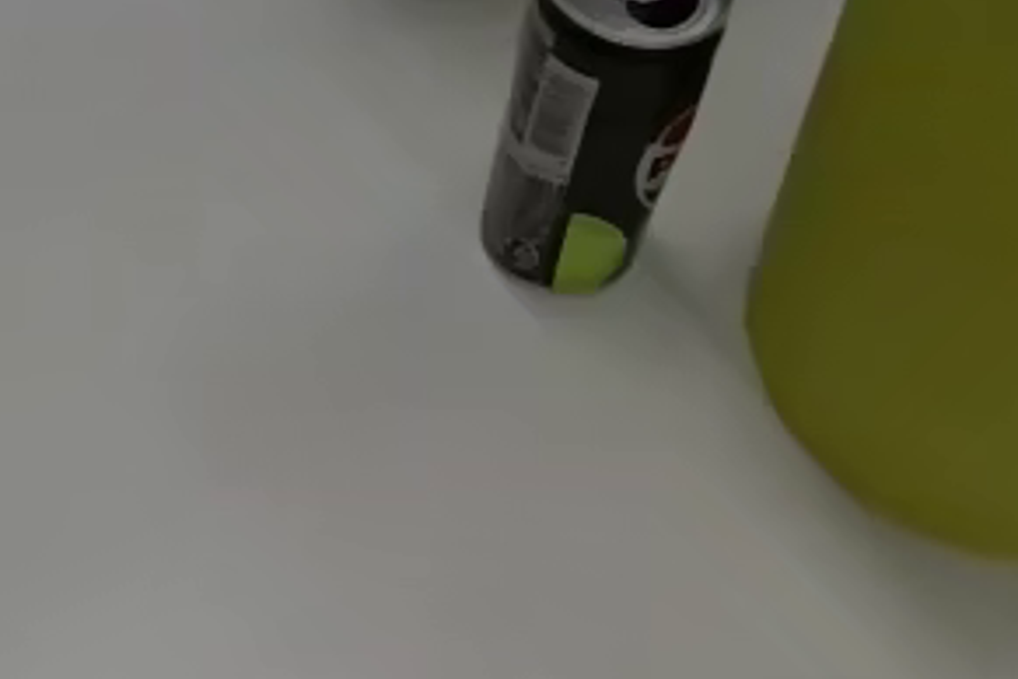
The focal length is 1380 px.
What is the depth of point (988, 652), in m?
0.384
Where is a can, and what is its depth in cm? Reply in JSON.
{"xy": [617, 43], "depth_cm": 35.1}
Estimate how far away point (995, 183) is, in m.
0.301
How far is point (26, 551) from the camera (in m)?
0.363
